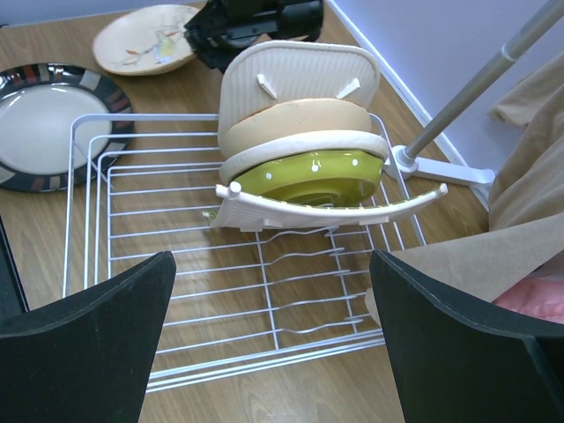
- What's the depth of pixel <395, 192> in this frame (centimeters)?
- 59.9cm
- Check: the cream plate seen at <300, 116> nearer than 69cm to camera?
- yes
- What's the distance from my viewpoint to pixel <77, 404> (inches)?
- 3.2in
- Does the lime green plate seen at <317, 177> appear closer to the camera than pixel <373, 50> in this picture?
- yes
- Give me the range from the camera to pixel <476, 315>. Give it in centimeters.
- 7.7cm
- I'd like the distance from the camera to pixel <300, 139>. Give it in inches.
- 13.2in
